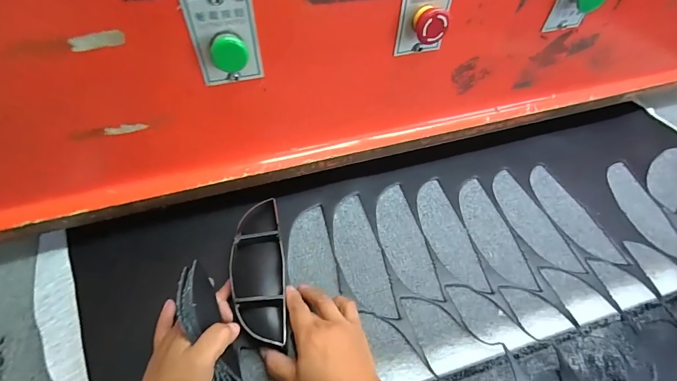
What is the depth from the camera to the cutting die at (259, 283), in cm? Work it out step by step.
Edge pixels: (265, 200), (273, 347)
Real size parallel to the image plane ~ 17.8 cm
Size in pixels = sqrt((273 - 265)**2 + (347 - 200)**2) = 147 px
Focal length ~ 340 px
Depth = focal length * real size / size in pixels = 340 * 17.8 / 147 = 41.2 cm
